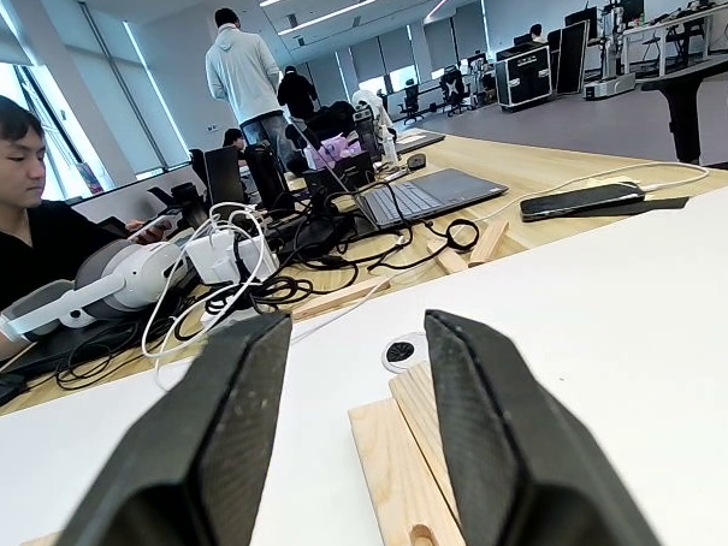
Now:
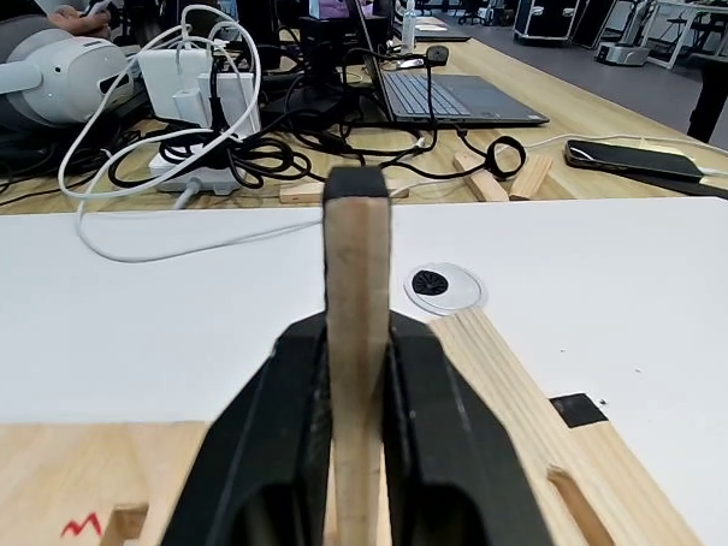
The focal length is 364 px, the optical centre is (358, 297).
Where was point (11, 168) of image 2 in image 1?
[110, 348]
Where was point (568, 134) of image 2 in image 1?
[525, 194]
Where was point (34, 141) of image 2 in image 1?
[124, 324]
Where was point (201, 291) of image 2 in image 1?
hidden
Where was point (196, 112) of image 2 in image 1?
[229, 272]
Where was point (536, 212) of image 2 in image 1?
[488, 271]
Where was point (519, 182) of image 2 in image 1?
[476, 250]
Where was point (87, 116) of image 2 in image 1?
[157, 296]
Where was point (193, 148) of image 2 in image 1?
[227, 299]
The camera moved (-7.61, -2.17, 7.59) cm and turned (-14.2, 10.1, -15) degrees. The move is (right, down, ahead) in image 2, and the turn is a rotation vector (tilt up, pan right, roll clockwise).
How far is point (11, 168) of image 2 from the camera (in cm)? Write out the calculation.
In image 1: (110, 348)
Lens distortion: small
Corrected for the turn = (110, 348) rotated by (14.2, -10.1, 15) degrees = (3, 171)
Parallax in x = 3 - 11 = -8 px, too small to triangulate
Depth by eye ≈ 38.5 cm
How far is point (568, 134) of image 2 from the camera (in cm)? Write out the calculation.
In image 1: (525, 194)
Lens distortion: small
Corrected for the turn = (525, 194) rotated by (14.2, -10.1, 15) degrees = (496, 141)
Parallax in x = 496 - 568 = -72 px
Pixels from centre = 496 - 358 = 138 px
Depth = (focal length × move right - pixels from centre × move ahead) / parallax = (364 × (-7.61) - 138 × 7.59) / (-72) = (-2770.04 - 1047.42) / (-72) = -3817.46 / (-72) = 53.0 cm
